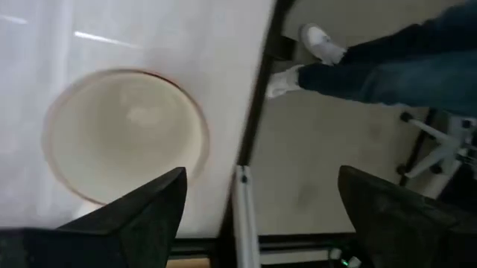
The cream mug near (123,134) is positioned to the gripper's left.
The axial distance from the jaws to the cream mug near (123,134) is 3.9 cm.
